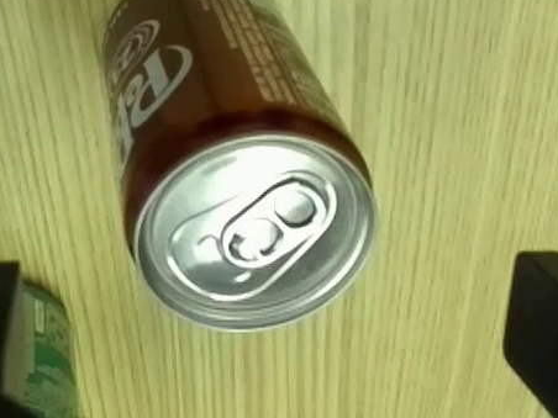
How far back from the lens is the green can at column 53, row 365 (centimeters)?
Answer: 29.5 cm
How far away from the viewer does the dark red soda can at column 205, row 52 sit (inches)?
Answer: 8.5 in
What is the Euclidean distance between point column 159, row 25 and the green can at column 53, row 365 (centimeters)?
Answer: 12.5 cm
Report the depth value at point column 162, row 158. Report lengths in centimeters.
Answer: 19.3 cm
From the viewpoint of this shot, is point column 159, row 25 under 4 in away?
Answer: No
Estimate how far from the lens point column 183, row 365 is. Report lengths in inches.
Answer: 14.4 in
